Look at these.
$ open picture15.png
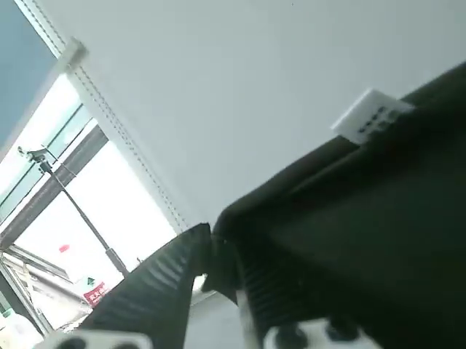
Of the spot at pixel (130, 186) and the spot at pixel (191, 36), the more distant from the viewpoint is the spot at pixel (130, 186).
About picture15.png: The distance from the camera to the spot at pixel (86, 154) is 157.2 cm.
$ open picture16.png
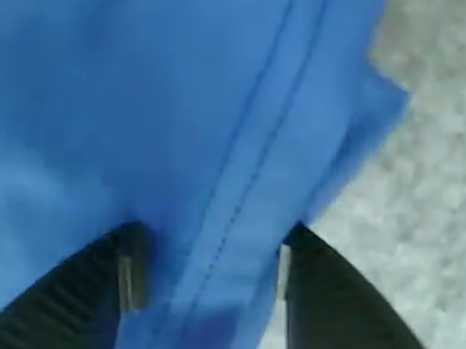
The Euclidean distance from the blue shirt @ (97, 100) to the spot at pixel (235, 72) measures 2.6 cm.
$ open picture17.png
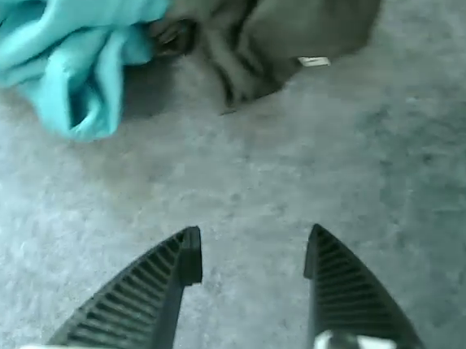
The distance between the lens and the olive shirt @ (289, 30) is 22.2 cm.
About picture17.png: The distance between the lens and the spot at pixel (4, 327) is 27.5 cm.
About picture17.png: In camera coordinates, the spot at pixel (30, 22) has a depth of 22.3 cm.
